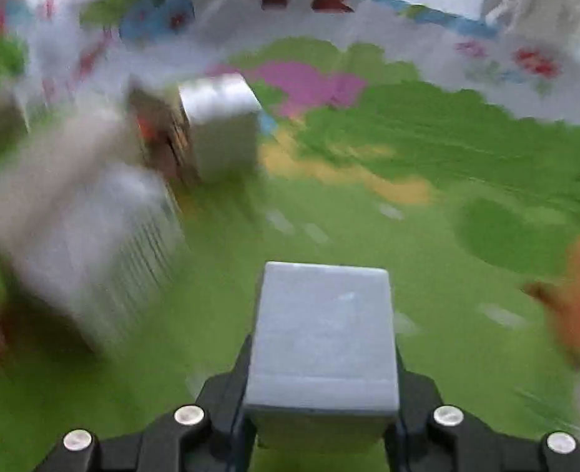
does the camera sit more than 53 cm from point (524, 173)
no
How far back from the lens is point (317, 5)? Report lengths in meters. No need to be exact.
0.33
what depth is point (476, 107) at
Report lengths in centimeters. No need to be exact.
25
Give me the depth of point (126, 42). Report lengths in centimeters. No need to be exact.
37
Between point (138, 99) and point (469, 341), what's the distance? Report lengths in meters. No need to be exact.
0.20
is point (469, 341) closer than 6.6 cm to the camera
no
